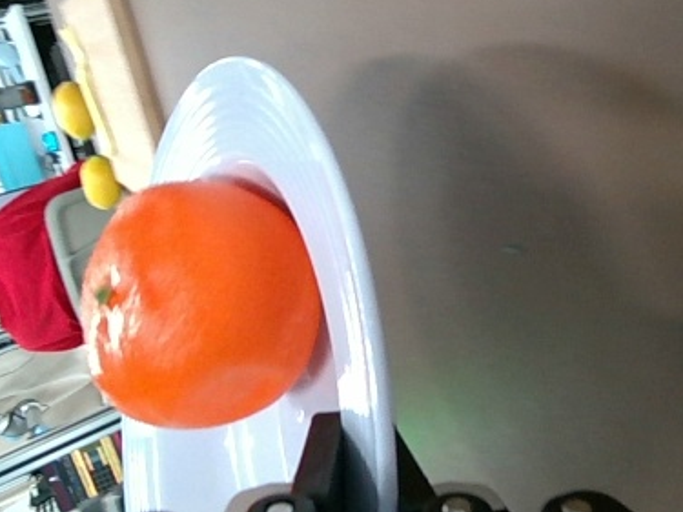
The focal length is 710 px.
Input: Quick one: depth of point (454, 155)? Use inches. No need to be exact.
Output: 10 inches.
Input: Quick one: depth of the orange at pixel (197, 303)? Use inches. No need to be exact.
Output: 7 inches.
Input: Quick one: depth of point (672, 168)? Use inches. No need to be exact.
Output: 6 inches.
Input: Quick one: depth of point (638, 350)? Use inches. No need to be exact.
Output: 8 inches.
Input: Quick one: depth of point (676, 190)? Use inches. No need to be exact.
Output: 6 inches.
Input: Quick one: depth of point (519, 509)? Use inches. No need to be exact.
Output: 12 inches.
